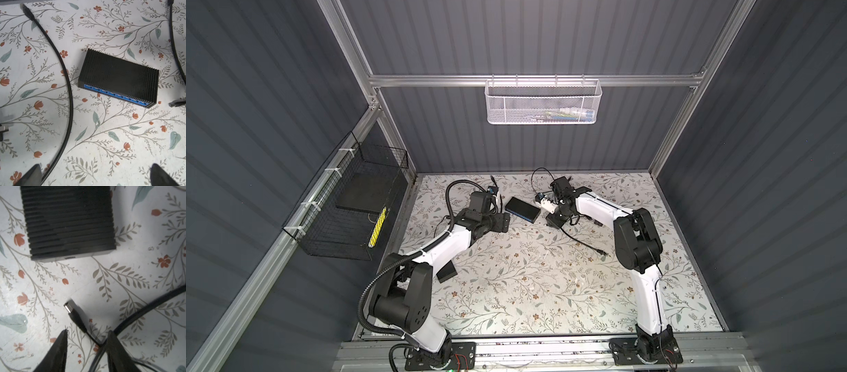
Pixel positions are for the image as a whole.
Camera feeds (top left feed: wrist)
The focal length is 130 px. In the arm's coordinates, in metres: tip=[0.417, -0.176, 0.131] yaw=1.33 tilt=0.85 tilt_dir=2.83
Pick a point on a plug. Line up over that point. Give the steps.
Plug: at (176, 103)
Spot straight below the gripper: (88, 162)
Error right in the image ≈ 0.168 m
Error up in the image ≈ 0.094 m
Image right, in the arm's axes = (cos(yaw), sin(yaw)) = (cos(1.33), sin(1.33)) = (0.238, 0.971)
Image up, in the arm's axes = (-sin(yaw), cos(yaw)) = (-0.971, 0.238)
Move = error right · image right + error up · image up = 0.168 · (0.238, 0.971) + 0.094 · (-0.971, 0.238) = (-0.051, 0.185) m
Target = tip + move = (0.417, -0.176) + (-0.051, 0.185) = (0.366, 0.009) m
Length of the move = √((-0.051)² + 0.185²) = 0.192 m
Lined up to begin with (within 0.02 m)? 0.192 ≥ 0.02, so no
